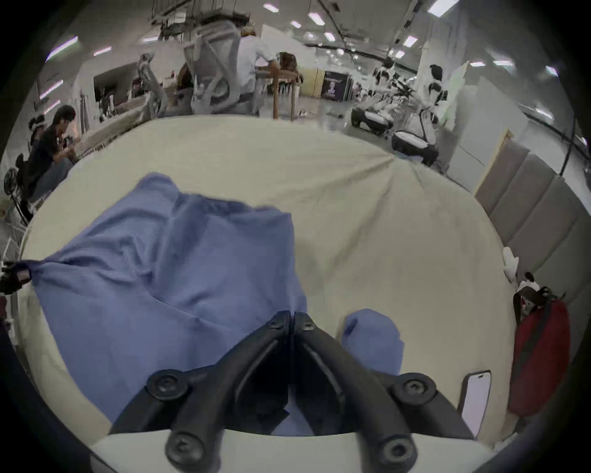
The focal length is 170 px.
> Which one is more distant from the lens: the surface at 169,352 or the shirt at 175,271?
the shirt at 175,271
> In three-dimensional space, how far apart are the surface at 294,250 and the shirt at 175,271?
14.1 centimeters
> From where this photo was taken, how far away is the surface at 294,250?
21.5 centimeters
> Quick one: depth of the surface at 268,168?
34.2 centimeters
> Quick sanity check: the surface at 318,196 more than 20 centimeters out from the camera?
yes
